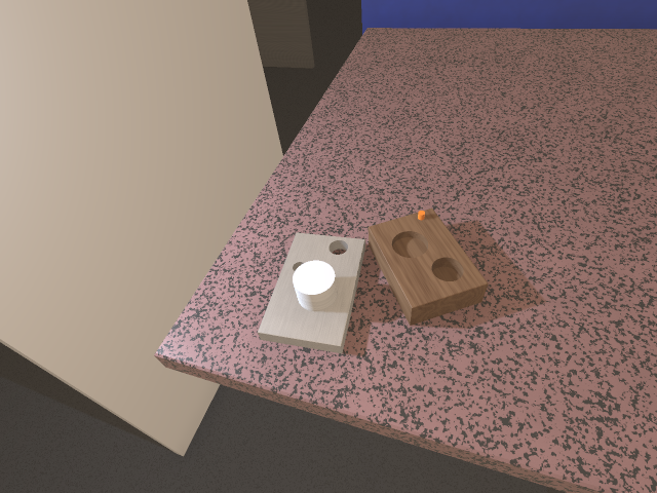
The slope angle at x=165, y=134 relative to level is 90 degrees.
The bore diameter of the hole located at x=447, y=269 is 2.8 centimeters.
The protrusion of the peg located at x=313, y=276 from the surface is 2.7 centimeters.
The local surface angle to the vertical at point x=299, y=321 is 90 degrees.
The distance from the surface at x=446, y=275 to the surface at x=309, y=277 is 12.8 centimeters.
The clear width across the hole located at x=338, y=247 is 2.0 centimeters.
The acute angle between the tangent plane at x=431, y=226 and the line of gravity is 90 degrees.
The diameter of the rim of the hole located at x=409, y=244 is 3.5 centimeters.
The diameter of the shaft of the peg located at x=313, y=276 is 3.8 centimeters.
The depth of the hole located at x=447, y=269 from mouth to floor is 1.4 centimeters.
